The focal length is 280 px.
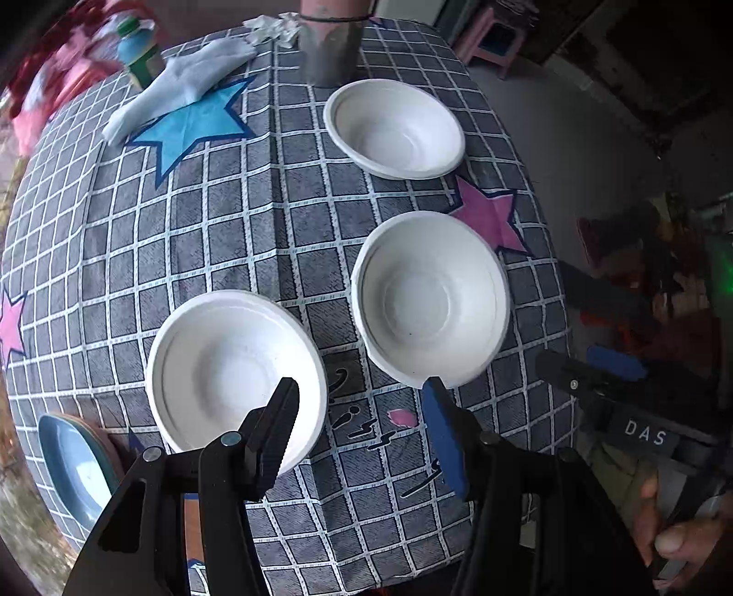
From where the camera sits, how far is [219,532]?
1.54 inches

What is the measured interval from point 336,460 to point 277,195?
233mm

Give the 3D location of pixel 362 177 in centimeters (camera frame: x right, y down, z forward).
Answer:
(0.3, -12.6, 24.4)

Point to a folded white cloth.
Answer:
(183, 87)

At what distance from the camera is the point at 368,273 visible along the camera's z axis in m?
0.209

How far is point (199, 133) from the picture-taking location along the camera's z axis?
0.219 meters

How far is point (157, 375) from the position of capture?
0.161m

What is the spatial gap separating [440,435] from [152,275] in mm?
252

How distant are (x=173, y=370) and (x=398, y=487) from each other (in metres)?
0.216

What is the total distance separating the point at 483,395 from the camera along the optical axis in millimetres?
243

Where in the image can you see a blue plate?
(73, 463)

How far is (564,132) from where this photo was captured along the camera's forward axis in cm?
112.8

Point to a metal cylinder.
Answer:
(330, 51)

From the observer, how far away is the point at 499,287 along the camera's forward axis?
21.1 centimetres

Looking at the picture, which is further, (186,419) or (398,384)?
(398,384)

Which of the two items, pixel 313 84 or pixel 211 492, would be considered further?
pixel 313 84

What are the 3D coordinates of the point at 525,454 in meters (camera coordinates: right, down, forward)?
(0.049, 0.042, 0.065)

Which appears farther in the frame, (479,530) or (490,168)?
(490,168)

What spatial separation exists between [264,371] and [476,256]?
196mm

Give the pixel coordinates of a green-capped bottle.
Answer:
(138,55)

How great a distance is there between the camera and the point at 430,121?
23.3 centimetres
